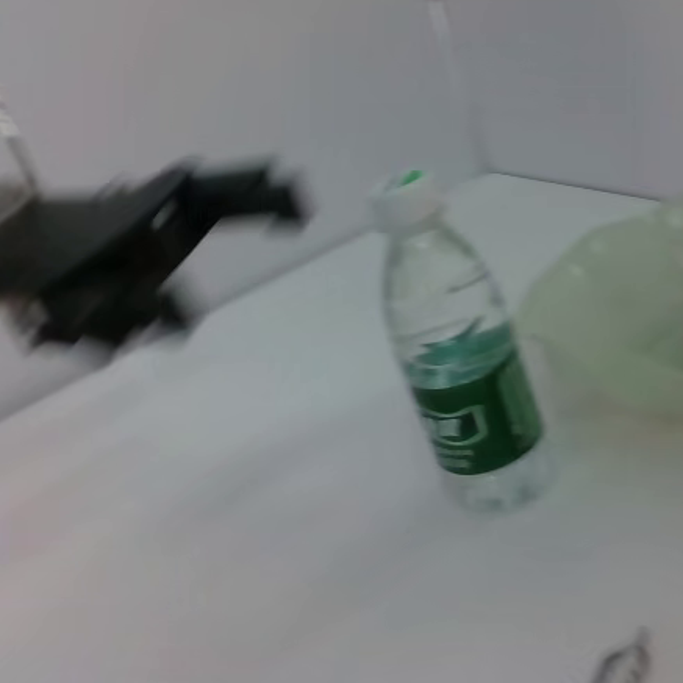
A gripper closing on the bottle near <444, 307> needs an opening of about 6 cm.
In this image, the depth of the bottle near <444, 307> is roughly 44 cm.
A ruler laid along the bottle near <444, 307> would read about 18 cm.
